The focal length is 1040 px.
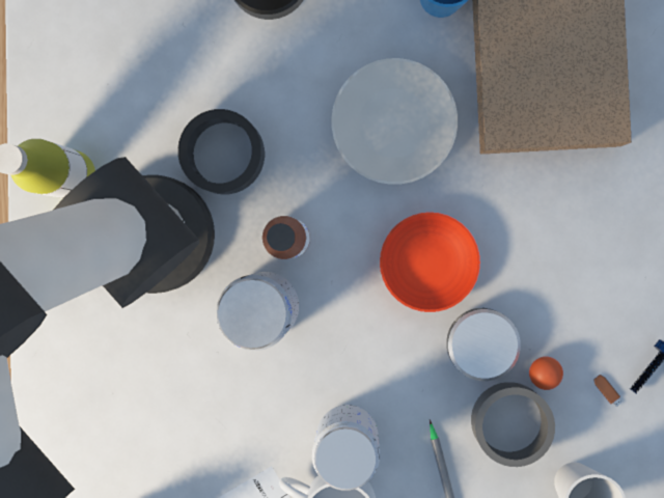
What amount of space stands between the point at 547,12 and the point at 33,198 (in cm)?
65.3

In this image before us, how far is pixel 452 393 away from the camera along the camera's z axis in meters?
1.26

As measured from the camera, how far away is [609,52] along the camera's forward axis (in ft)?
3.93

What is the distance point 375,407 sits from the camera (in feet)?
4.13

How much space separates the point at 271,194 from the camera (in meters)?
1.26

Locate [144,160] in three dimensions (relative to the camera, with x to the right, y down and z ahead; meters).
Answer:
(-0.228, -0.108, 1.267)

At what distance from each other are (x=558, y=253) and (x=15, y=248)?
686 mm

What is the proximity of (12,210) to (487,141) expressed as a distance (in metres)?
0.58

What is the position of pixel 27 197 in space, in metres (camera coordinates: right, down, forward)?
(-0.372, -0.063, 1.271)

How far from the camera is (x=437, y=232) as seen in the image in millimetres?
1251

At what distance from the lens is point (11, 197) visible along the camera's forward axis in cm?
127.2

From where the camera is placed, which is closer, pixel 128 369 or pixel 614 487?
pixel 614 487

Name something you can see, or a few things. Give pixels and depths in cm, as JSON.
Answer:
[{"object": "plug", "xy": [607, 390], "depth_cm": 124.6}, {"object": "bottle", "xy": [45, 166], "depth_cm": 110.1}, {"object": "bolt", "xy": [649, 367], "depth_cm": 123.4}, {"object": "can", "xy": [482, 343], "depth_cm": 122.1}]

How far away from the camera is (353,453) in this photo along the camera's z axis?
1.12 meters

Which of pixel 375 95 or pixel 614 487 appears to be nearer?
pixel 614 487

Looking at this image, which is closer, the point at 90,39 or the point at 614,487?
the point at 614,487

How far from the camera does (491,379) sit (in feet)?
4.01

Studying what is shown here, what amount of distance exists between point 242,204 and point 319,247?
107mm
